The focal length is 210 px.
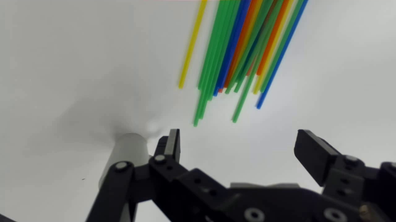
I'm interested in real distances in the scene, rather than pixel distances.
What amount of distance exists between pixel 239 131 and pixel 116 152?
0.262 metres

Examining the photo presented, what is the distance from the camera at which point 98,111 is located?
1.286 feet

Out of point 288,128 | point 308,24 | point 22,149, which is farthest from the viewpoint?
point 288,128

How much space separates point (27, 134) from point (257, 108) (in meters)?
0.451

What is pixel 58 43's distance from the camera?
1.051 ft

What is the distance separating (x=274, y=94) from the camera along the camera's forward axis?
44.0 cm

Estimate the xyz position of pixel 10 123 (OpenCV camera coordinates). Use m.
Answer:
(-0.328, 0.023, 0.376)

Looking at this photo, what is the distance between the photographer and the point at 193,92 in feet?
1.327

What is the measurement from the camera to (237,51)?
14.70 inches

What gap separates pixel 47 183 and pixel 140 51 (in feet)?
1.210

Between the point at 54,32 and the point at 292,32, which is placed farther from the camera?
the point at 292,32

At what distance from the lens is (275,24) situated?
0.360m

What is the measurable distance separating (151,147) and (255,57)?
283 mm

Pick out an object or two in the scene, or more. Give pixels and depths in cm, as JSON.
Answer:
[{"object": "single yellow straw", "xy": [192, 46], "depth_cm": 35.7}]

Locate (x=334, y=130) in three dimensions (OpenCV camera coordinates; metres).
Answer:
(0.348, 0.049, 0.528)

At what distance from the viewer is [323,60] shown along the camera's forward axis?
41.4 centimetres

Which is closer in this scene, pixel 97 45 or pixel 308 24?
pixel 97 45

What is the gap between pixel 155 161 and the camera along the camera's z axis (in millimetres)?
110
